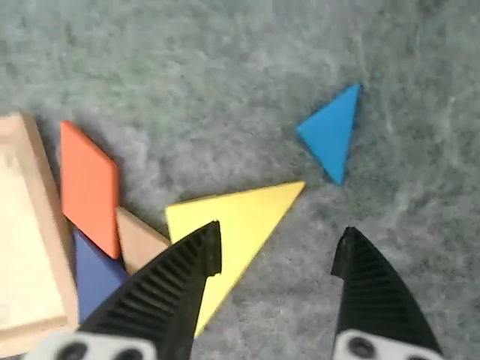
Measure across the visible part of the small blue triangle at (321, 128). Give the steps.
Real size: about 2.4 cm
Endpoints: (298, 125), (351, 134)
Apparent size = sqrt((351 - 298)^2 + (134 - 125)^2) = 54 px
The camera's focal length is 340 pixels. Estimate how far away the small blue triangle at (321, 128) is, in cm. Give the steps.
Distance = focal length * real size / apparent size = 340 * 2.4 / 54 = 15.1 cm
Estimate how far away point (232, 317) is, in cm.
17.7
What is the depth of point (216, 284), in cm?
17.1
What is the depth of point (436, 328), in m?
0.16
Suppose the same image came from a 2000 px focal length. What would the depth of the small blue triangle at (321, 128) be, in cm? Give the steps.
Distance = focal length * real size / apparent size = 2000 * 2.4 / 54 = 88.9 cm
